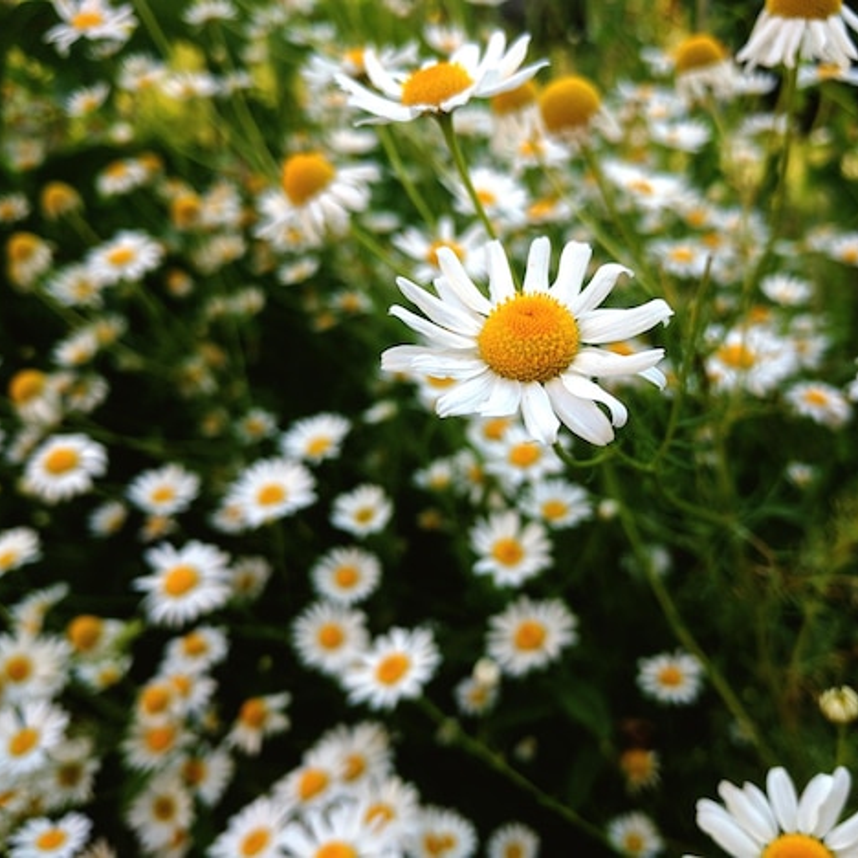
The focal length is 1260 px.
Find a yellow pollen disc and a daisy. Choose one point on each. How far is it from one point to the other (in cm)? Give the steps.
Yellow pollen disc: pixel (528, 338), depth ~ 17.2 cm
Daisy: pixel (528, 341), depth ~ 17.2 cm
Difference in the image plane ~ 0.1 cm
Depth difference = 17.2 - 17.2 = 0.0 cm
Straight-line distance = sqrt(difference in the image plane**2 + depth difference**2) = sqrt(0.1**2 + 0.0**2) = 0.1 cm
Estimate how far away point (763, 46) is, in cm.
20.3
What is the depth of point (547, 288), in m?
0.182
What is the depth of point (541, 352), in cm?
17.2
